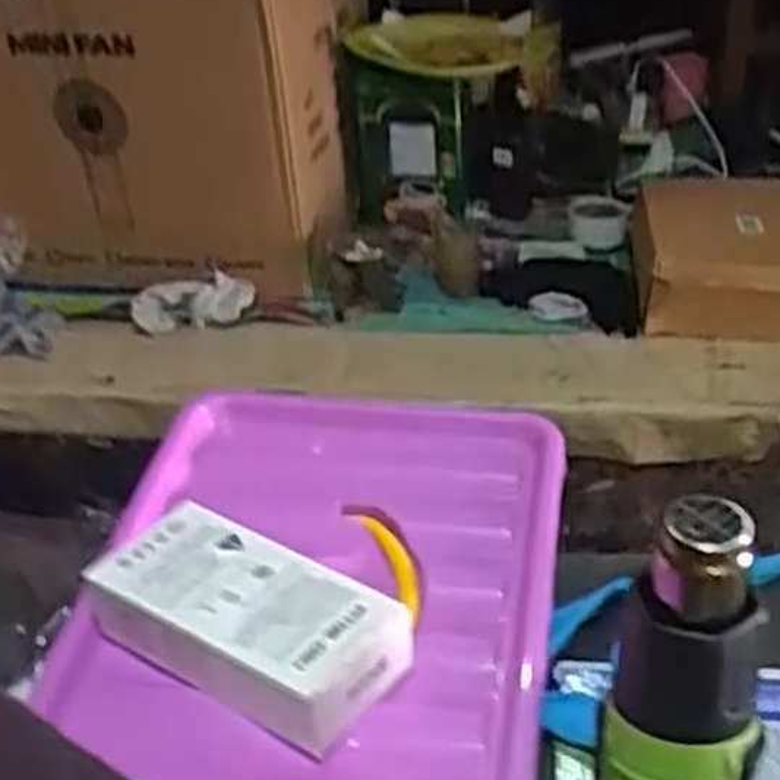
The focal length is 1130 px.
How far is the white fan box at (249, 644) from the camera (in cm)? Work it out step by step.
Edges: (119, 547), (381, 698)
True span: about 14.5 cm
Span in the image = sqrt((381 - 119)^2 + (698 - 547)^2) = 302 px
Depth = focal length * true span / span in the image = 1130 * 14.5 / 302 = 54.3 cm
